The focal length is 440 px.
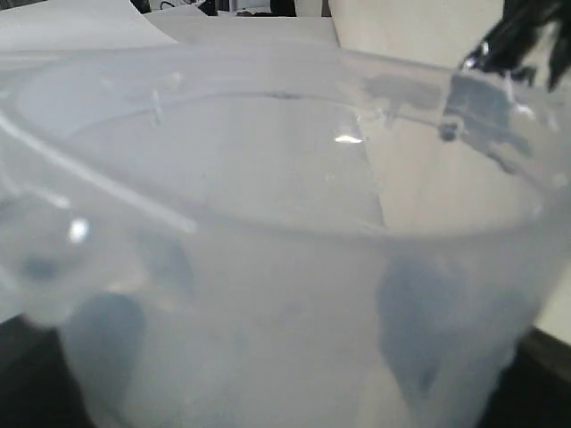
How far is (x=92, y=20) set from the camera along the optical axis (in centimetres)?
72.9

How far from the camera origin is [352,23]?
0.709m

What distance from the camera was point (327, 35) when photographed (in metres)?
0.868

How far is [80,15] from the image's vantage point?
728 millimetres

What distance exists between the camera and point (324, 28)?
2.918ft
